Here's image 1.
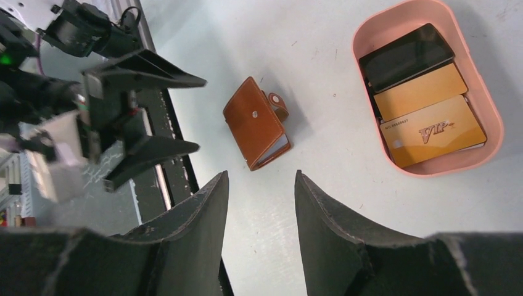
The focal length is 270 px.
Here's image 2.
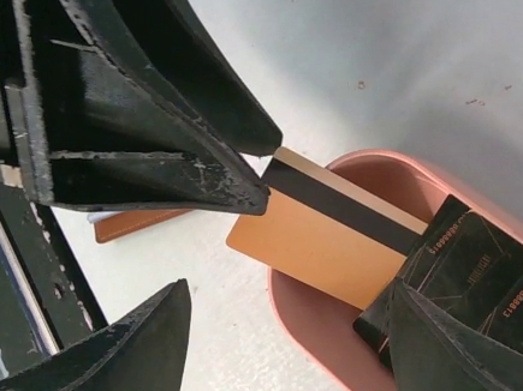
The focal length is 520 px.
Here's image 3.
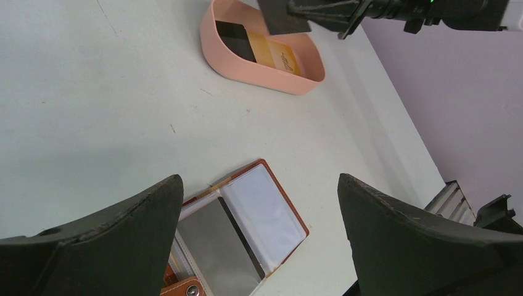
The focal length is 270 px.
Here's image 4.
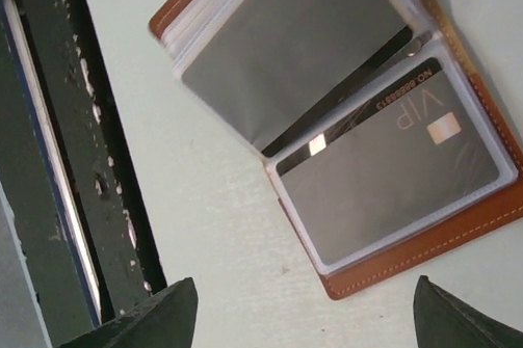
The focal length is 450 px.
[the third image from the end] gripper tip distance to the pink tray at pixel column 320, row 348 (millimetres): 104
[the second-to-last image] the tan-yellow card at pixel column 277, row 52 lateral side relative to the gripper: right
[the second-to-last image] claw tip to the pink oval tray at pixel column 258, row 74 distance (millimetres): 211
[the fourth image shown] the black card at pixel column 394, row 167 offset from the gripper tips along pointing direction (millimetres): 66
